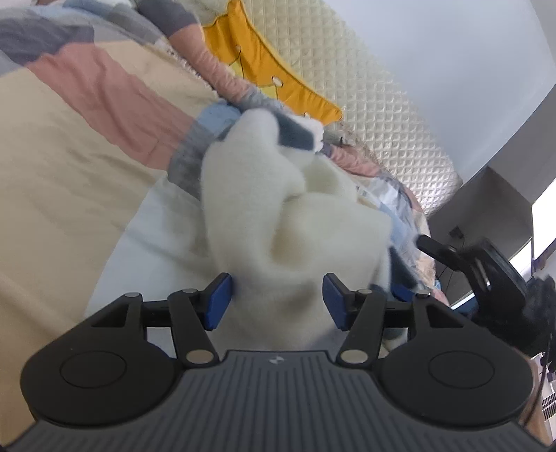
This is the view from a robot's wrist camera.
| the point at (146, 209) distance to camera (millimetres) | 212 |
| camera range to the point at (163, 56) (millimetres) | 475 |
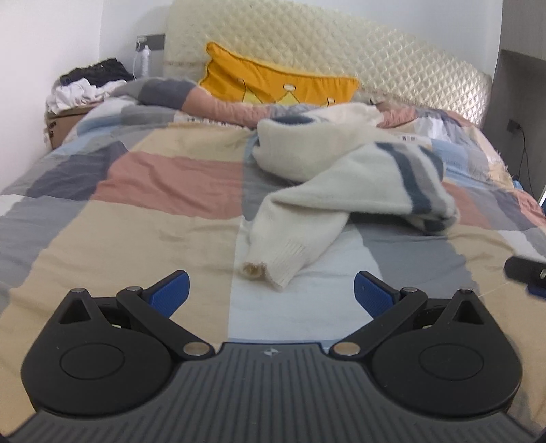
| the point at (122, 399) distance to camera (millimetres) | 37 |
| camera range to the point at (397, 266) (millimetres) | 308 |
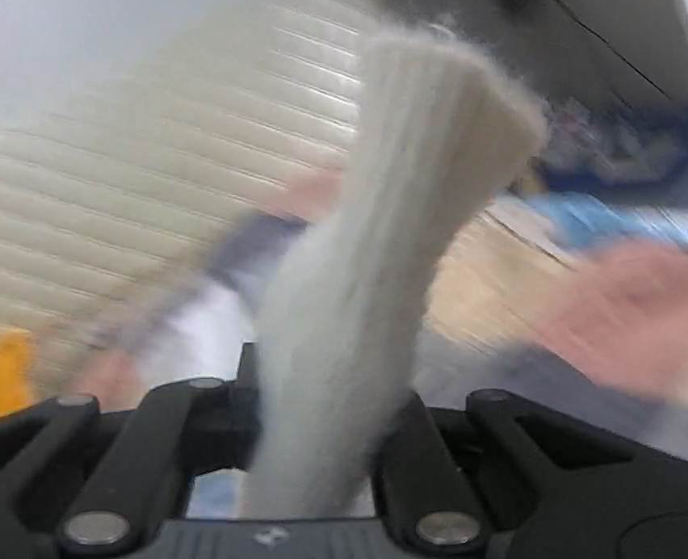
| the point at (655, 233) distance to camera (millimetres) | 611 |
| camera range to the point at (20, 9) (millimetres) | 1008 |
